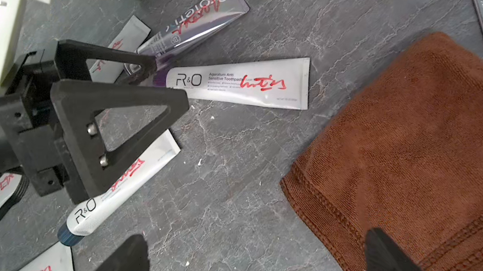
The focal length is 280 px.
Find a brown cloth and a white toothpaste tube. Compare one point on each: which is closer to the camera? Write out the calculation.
Brown cloth: at (446, 161), depth ≈ 20.4 cm
White toothpaste tube: at (91, 212), depth ≈ 31.2 cm
Comparison: 20.4 < 31.2
Answer: brown cloth
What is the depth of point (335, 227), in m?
0.221
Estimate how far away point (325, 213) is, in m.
0.220
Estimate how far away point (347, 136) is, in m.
0.227
